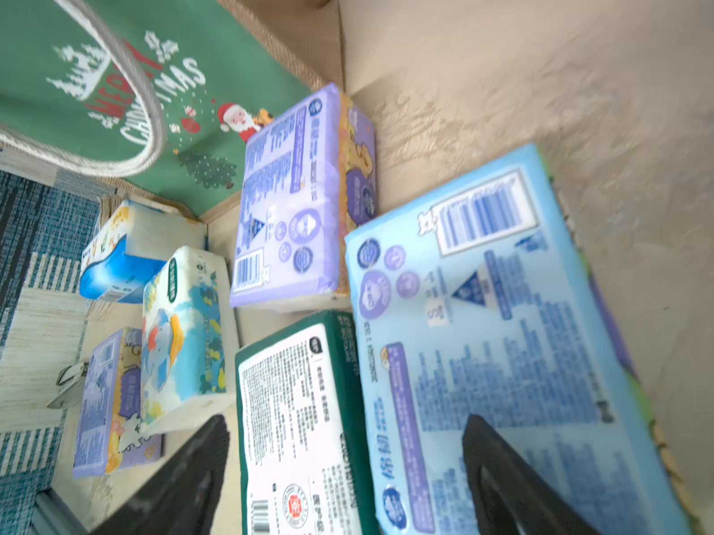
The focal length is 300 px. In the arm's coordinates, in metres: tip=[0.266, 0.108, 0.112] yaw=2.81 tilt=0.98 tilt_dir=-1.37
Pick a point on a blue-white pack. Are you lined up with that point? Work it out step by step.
Blue-white pack: at (489, 335)
Spot straight below the gripper: (403, 424)
Offset right in the image ≈ 0.037 m
Offset up in the image ≈ 0.031 m
Image right, in the arm's axes = (cos(yaw), sin(yaw)) = (cos(2.81), sin(2.81)) = (-0.946, 0.326)
Image up, in the arm's axes = (-sin(yaw), cos(yaw)) = (-0.326, -0.946)
Move = offset right × image right + offset up × image up = 0.037 × (-0.946, 0.326) + 0.031 × (-0.326, -0.946) = (-0.045, -0.017) m
Target = tip + move = (0.266, 0.108) + (-0.045, -0.017) = (0.221, 0.091) m
Distance to move = √((-0.045)² + (-0.017)²) = 0.048 m
Lined up (within 0.02 m)? 0.048 ≥ 0.02, so no
